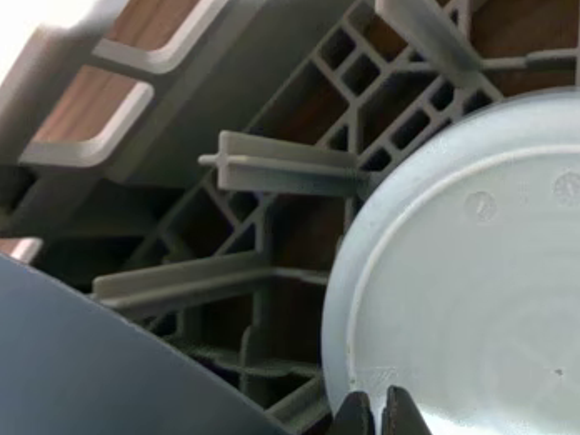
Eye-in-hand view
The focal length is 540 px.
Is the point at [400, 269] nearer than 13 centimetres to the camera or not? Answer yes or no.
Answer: yes
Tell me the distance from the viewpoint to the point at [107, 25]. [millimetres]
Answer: It's roughly 144 millimetres from the lens.
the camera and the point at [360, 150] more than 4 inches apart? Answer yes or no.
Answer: yes
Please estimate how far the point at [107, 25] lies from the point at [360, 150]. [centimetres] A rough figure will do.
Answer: roughly 9 centimetres
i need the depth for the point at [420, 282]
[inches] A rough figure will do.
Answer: 4 inches from the camera.
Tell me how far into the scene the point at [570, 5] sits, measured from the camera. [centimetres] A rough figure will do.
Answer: It's 16 centimetres away.
